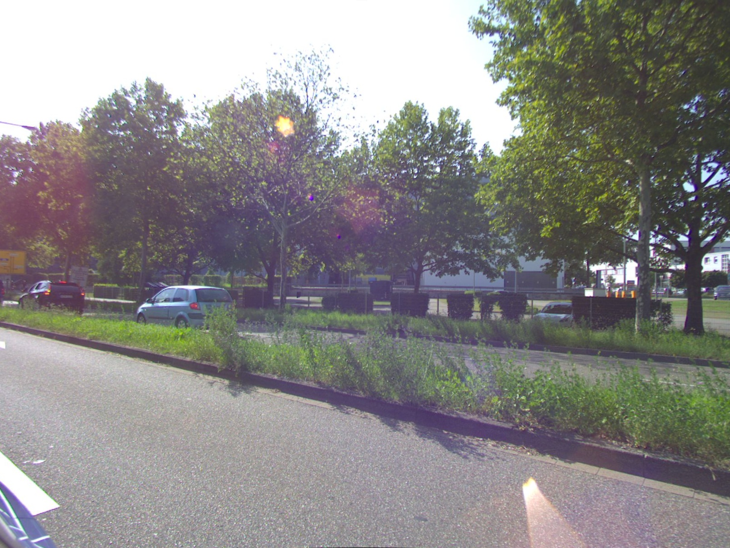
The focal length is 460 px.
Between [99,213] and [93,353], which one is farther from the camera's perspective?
[99,213]

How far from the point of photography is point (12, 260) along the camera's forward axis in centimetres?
5256

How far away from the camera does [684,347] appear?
33.1ft

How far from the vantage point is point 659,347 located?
33.7 ft

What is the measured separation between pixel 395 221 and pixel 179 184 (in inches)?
532

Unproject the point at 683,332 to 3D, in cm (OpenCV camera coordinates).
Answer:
(738, 131, 1054)

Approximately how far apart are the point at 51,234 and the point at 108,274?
110 ft

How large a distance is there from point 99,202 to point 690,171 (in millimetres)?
28001

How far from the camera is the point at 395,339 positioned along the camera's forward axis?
14.6 metres

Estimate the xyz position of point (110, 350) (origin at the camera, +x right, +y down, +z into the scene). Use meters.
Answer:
(-5.26, 1.55, 9.42)

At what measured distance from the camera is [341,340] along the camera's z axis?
13603mm

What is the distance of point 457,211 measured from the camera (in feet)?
86.6

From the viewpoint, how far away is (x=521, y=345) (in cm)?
1200

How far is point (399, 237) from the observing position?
25.6m

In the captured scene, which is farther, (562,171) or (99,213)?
(99,213)

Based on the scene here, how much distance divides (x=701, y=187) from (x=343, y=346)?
15777 millimetres

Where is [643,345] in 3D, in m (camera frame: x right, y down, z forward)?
(6.42, 1.61, 10.51)

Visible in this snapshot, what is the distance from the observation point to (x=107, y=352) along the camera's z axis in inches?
371

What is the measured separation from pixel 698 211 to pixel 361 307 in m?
17.2

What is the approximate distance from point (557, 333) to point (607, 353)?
1531mm

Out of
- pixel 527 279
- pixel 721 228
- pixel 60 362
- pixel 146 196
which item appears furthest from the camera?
pixel 527 279

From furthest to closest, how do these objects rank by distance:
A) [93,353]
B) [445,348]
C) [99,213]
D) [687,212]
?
[99,213], [687,212], [445,348], [93,353]

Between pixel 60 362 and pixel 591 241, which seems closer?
pixel 60 362
